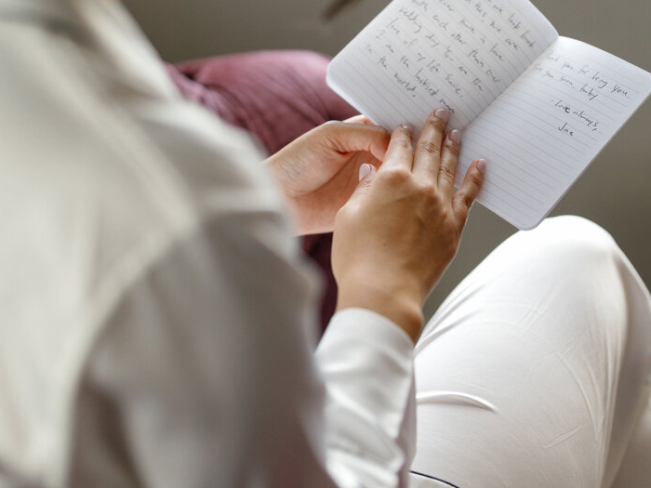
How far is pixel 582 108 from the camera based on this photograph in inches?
24.8

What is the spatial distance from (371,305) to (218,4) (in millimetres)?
737

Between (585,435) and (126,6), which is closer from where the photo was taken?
(585,435)

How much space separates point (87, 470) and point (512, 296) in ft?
1.53

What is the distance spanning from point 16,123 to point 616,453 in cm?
64

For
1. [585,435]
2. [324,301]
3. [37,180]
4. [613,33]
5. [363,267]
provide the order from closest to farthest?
[37,180] → [363,267] → [585,435] → [324,301] → [613,33]

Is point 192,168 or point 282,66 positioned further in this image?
point 282,66

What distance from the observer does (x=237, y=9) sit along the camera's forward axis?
44.6 inches

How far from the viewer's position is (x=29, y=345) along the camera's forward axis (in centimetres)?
31

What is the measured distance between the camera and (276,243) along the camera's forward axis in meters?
0.33

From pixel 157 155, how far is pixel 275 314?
0.25 ft

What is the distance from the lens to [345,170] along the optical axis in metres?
0.72

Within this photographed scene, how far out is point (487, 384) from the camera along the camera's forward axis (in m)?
0.66

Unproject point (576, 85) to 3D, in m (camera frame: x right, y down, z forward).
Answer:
(0.20, -0.13, 0.64)

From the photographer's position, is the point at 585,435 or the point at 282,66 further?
the point at 282,66

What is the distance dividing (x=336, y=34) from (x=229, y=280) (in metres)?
0.90

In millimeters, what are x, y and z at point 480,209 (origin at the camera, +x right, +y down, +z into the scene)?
(224, -50, 1194)

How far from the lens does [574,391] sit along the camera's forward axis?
2.17 ft

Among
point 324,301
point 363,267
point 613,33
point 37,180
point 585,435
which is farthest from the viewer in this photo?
point 613,33

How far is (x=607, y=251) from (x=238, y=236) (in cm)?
55

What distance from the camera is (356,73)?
2.20ft

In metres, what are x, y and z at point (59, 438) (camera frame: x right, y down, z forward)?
(-0.10, 0.07, 0.32)

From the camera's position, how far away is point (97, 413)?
32cm
